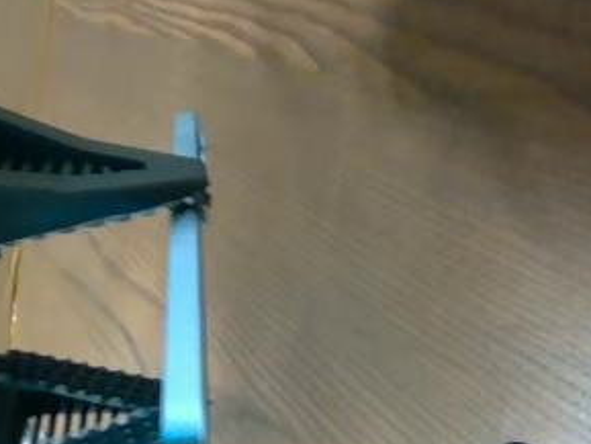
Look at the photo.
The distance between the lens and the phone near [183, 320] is 5 inches.
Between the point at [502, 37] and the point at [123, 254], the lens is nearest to the point at [502, 37].
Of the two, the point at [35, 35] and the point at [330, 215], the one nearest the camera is the point at [330, 215].
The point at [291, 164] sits 14 inches from the camera.
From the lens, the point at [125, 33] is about 22 inches away.
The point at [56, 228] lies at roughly 5 inches from the camera.
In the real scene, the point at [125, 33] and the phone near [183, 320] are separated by 19 inches, point to point.
